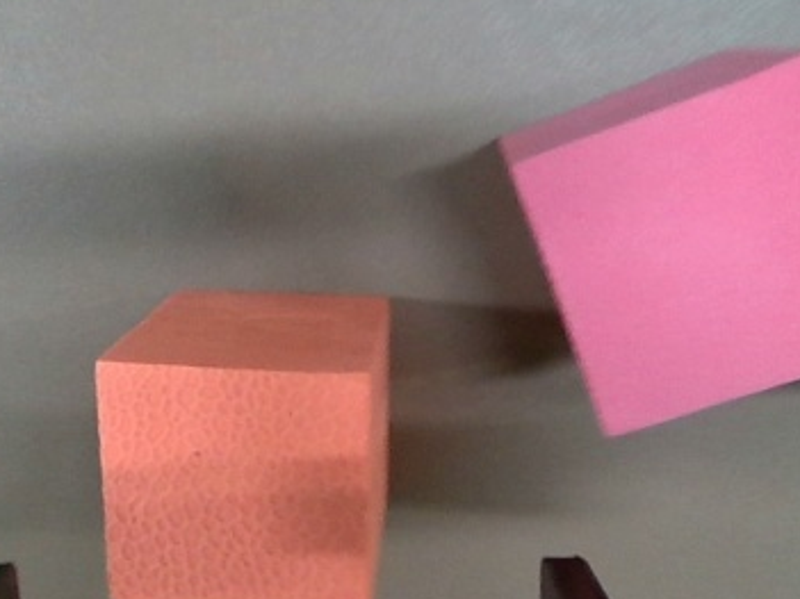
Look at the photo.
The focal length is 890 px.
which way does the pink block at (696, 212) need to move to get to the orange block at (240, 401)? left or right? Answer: left
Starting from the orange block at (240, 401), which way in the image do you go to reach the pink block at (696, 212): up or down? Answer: up
